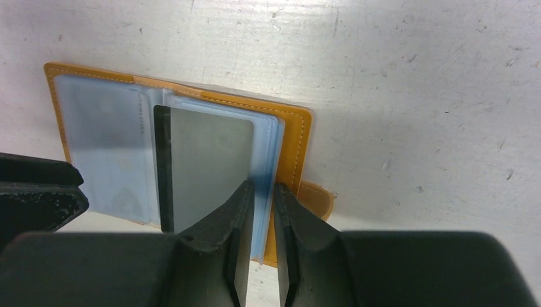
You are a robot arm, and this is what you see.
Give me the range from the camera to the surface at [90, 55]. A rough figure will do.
157 millimeters
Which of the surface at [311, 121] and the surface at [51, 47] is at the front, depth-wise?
The surface at [311, 121]
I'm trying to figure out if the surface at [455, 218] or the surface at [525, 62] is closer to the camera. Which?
The surface at [525, 62]
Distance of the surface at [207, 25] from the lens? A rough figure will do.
135 millimeters
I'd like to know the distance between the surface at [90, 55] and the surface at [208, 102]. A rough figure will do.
78 millimeters
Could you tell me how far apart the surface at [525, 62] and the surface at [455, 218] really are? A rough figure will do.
77 millimeters
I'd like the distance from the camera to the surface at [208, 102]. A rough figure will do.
146 millimeters
